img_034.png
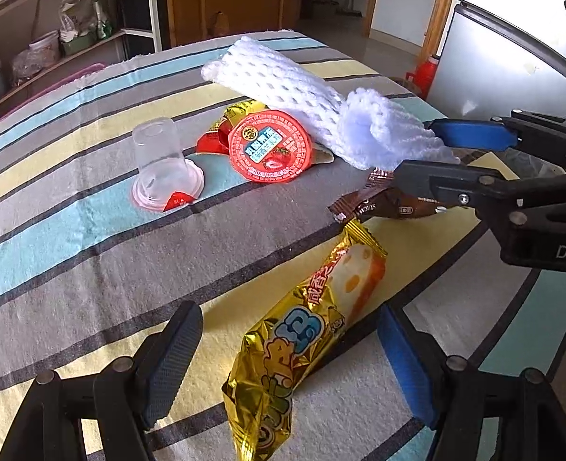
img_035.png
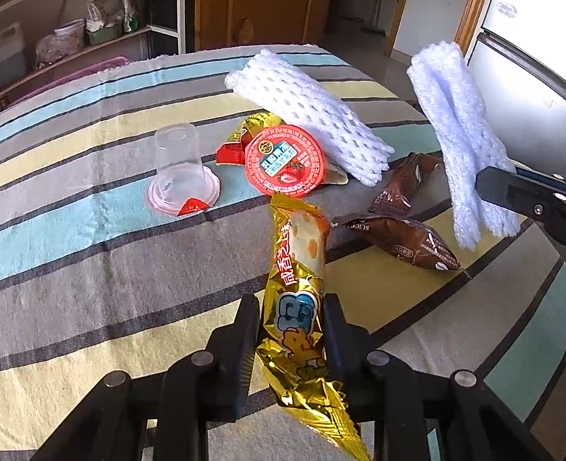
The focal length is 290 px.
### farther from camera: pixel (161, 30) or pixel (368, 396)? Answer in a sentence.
Pixel (161, 30) is deeper.

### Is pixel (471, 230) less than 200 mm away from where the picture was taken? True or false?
true

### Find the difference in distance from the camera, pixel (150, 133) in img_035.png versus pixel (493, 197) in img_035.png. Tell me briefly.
Close to 96 mm.

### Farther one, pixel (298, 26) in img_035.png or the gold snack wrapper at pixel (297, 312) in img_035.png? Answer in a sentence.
That's pixel (298, 26) in img_035.png.

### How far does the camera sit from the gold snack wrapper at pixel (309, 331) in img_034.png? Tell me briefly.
Maybe 107 mm.

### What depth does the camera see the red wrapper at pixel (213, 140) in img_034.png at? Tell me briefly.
184 mm, roughly.

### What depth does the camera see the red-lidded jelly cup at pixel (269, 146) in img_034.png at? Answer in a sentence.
The red-lidded jelly cup at pixel (269, 146) in img_034.png sits about 160 mm away.

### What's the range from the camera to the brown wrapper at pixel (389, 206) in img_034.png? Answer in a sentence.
The camera is 157 mm from the brown wrapper at pixel (389, 206) in img_034.png.

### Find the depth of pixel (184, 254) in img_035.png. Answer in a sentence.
The camera is 148 mm from pixel (184, 254) in img_035.png.

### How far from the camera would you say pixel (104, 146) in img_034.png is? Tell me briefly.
195 mm, roughly.

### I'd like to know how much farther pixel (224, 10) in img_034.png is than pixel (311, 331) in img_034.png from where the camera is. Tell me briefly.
Estimated 865 mm.

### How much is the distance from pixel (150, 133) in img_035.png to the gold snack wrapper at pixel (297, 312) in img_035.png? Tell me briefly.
Best guess: 190 mm.

